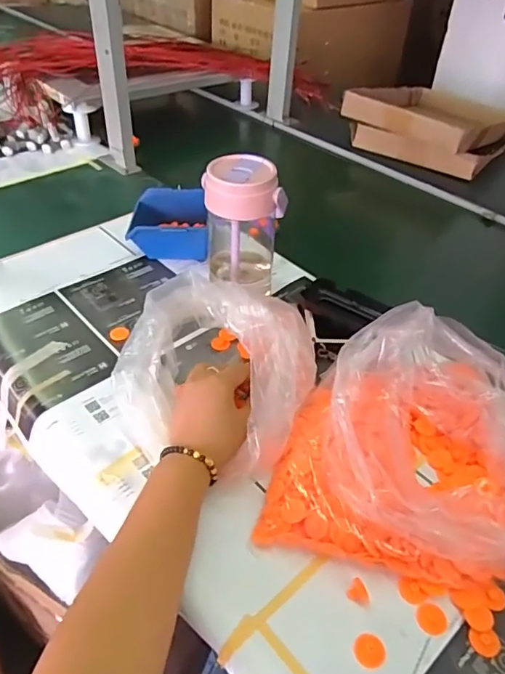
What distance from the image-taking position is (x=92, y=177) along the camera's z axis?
0.912 meters

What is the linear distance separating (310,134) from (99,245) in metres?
0.636

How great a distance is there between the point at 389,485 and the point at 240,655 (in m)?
0.174

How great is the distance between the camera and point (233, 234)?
0.607 m

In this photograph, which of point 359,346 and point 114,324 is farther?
point 114,324

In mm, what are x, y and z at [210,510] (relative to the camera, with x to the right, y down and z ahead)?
(-37, 153, 447)

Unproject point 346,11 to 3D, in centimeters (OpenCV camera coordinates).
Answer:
(32.7, -113.5, 181.5)

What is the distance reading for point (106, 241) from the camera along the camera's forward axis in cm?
76.9

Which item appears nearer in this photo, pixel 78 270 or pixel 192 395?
pixel 192 395

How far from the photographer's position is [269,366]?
0.489 meters

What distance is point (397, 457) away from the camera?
1.551ft

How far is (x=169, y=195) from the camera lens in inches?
31.14

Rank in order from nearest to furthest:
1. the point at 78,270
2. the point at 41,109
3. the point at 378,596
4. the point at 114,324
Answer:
the point at 378,596
the point at 114,324
the point at 78,270
the point at 41,109

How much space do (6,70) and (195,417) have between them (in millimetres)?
960

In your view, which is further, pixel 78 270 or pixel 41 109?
pixel 41 109

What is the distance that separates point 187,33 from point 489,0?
109.5 cm

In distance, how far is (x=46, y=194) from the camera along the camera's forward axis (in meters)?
0.890

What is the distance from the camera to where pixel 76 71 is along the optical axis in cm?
107.2

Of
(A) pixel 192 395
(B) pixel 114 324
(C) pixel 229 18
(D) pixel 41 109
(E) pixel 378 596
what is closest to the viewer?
(E) pixel 378 596

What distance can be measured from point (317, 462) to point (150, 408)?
0.567 feet

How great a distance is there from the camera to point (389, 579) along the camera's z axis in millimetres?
415

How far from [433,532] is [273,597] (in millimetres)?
137

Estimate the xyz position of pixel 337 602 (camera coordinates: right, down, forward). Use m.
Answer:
(0.068, 0.211, 0.403)
